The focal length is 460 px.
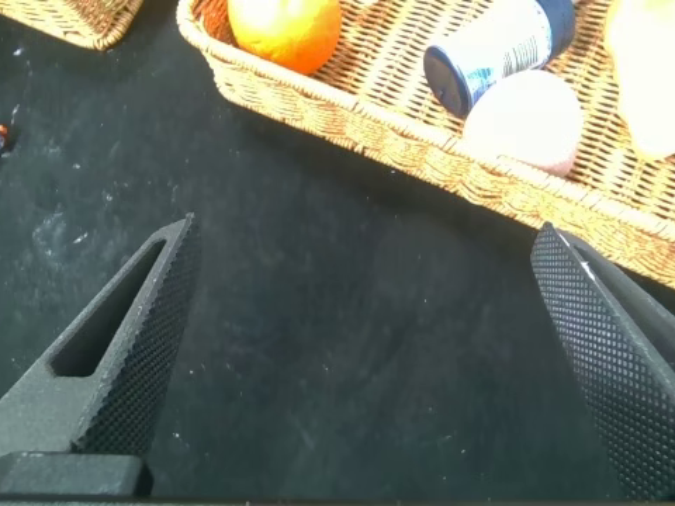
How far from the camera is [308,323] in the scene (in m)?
0.297

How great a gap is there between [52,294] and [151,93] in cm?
16.6

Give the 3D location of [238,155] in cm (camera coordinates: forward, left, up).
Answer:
(33.0, 7.2, 7.1)

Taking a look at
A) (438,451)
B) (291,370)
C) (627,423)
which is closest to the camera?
(627,423)

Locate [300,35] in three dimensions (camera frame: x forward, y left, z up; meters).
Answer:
(0.276, 0.023, 0.131)

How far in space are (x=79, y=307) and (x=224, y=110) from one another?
17.5cm

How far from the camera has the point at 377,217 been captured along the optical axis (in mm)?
308

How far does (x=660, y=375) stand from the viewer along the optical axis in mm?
77

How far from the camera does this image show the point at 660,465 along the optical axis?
0.248 feet

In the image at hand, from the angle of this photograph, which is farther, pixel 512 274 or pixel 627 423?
pixel 512 274

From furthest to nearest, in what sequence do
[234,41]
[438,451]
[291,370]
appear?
1. [234,41]
2. [291,370]
3. [438,451]

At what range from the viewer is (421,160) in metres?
0.283

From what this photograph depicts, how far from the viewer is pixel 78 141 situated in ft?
1.142

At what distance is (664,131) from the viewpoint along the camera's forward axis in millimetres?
256

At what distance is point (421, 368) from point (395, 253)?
7.5 centimetres

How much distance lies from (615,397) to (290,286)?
0.763 feet

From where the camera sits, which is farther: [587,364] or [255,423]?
[255,423]

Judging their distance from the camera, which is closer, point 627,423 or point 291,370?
point 627,423

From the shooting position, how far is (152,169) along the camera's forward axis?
1.102ft

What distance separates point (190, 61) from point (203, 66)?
12 mm

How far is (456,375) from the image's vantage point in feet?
0.915

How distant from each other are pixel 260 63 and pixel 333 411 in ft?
0.699

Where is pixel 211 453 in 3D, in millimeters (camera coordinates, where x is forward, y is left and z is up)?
(286, 80, -127)
